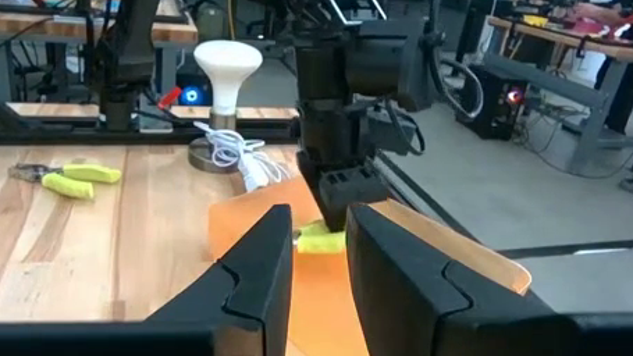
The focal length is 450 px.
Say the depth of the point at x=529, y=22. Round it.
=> Depth: 337 centimeters.
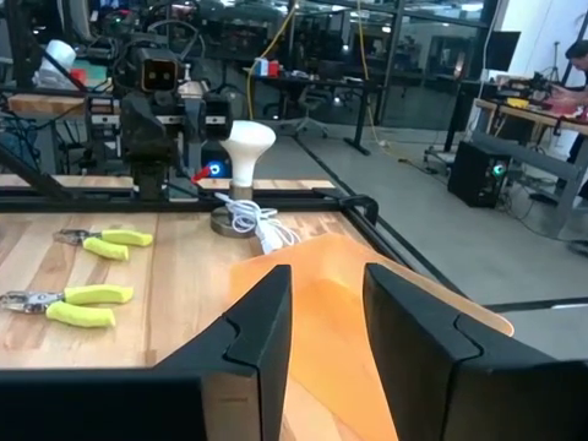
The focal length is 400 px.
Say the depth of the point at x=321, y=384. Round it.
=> Depth: 38 centimeters.
